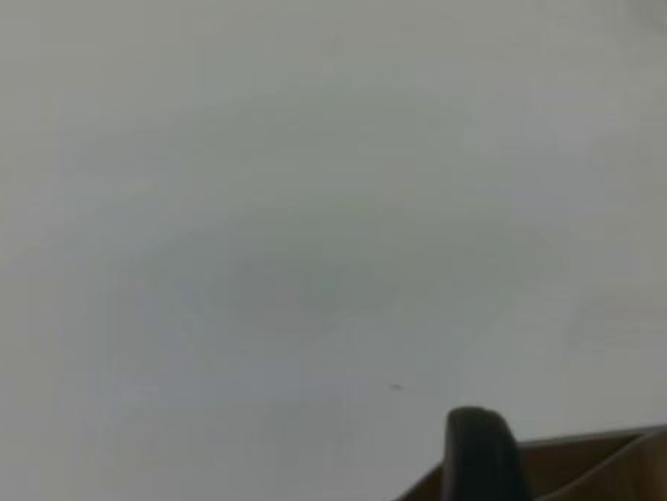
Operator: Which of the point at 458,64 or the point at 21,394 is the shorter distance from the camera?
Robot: the point at 21,394
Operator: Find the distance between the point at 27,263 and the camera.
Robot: about 47.5 cm
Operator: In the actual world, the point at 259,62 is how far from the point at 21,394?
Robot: about 22.4 cm
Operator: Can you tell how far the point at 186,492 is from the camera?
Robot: about 42.8 cm
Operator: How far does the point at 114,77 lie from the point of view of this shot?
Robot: about 51.9 cm
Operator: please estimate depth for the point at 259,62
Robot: about 52.1 cm
